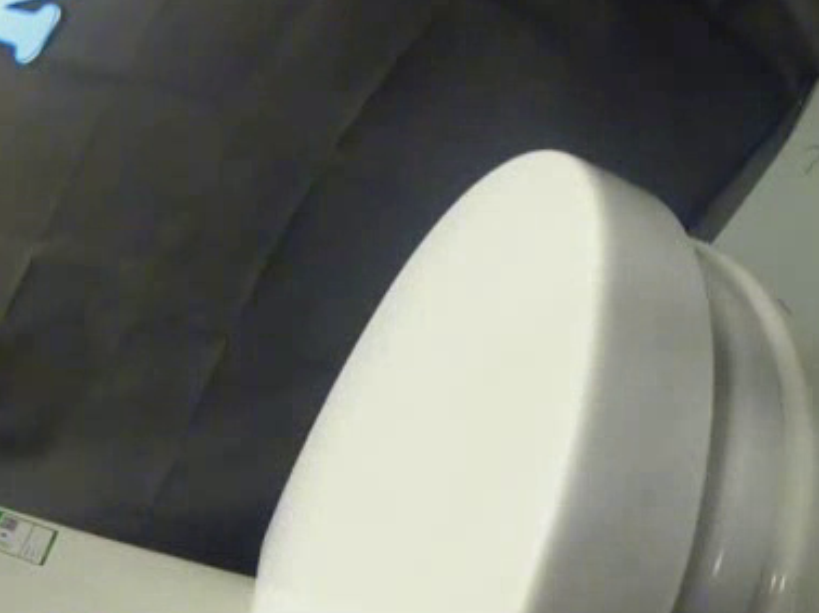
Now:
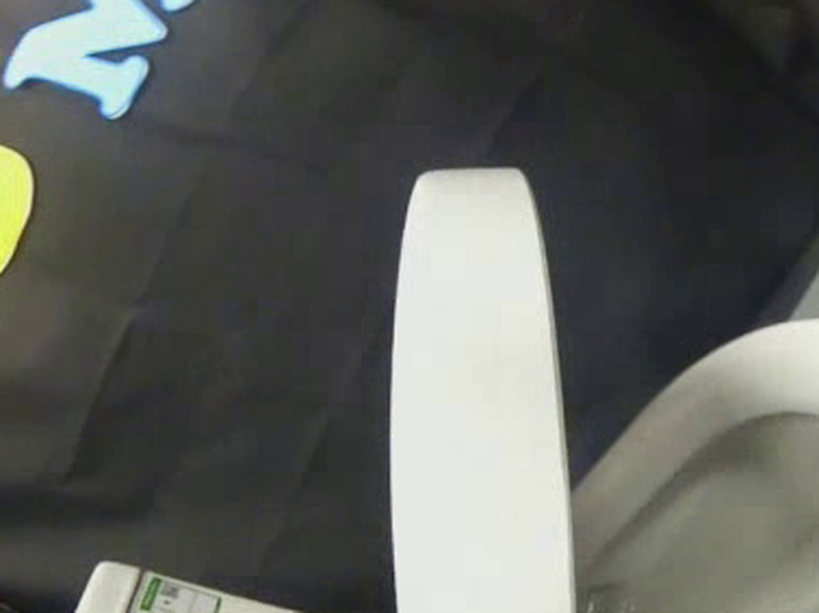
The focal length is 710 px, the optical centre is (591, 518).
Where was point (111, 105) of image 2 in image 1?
[24, 51]
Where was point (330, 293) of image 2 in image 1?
[223, 224]
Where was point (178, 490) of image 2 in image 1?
[76, 424]
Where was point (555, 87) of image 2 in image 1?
[466, 13]
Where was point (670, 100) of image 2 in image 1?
[589, 27]
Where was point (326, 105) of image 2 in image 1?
[229, 36]
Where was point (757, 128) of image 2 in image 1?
[683, 57]
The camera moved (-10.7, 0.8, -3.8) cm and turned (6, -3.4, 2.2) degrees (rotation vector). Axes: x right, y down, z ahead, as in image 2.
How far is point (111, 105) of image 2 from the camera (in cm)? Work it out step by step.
Match in image 1: (24, 51)
Lens distortion: too large to triangulate
Estimated depth: about 71.0 cm
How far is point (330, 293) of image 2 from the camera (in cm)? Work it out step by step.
Match in image 1: (223, 224)
Lens distortion: too large to triangulate
Estimated depth: about 96.0 cm
